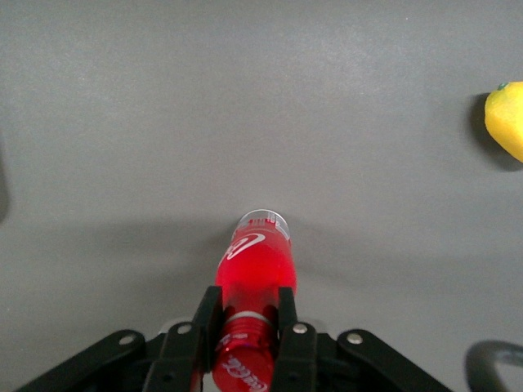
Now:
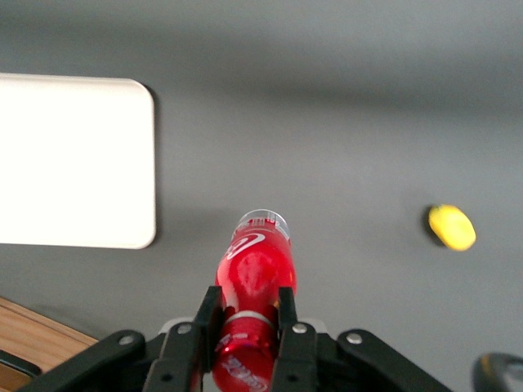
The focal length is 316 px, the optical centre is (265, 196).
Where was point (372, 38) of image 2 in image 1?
out of view
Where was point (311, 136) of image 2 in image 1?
out of view
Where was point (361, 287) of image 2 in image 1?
[374, 260]
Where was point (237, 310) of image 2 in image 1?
moved
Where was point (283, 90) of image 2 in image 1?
out of view
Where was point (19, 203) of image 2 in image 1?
out of view
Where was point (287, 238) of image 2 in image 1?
moved
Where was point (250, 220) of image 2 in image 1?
moved
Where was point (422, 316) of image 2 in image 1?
[493, 301]
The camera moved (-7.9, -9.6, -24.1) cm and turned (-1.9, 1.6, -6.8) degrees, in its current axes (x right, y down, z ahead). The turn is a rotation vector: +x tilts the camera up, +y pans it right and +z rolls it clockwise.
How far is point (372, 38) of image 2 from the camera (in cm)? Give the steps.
In image 1: out of view, so can't triangulate
Depth ≈ 48.6 cm
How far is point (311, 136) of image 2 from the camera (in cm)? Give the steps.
In image 1: out of view, so can't triangulate
Depth ≈ 50.7 cm
